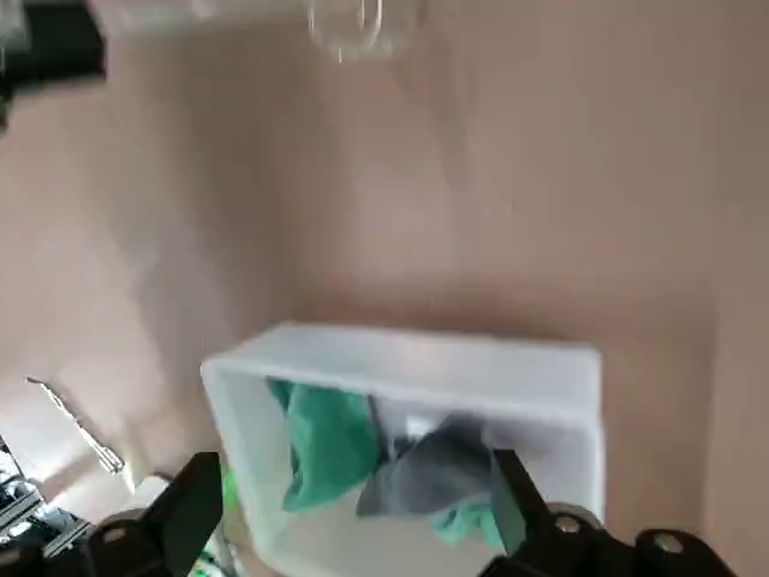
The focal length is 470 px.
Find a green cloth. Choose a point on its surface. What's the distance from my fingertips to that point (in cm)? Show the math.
Where the fingertips would meet: at (360, 453), depth ~ 15.6 cm
Green cloth: at (334, 441), depth ~ 44.6 cm
Ahead = object depth - fingertip depth = 44.6 - 15.6 = 29.0 cm
Right of the fingertips ~ -4.1 cm
Down from the fingertips ~ 9.1 cm
Straight-line distance = sqrt(ahead**2 + right**2 + down**2) = sqrt(29.0**2 + (-4.1)**2 + 9.1**2) = 30.7 cm
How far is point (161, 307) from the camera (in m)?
0.57
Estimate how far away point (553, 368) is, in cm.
33.7
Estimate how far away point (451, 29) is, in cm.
29.8
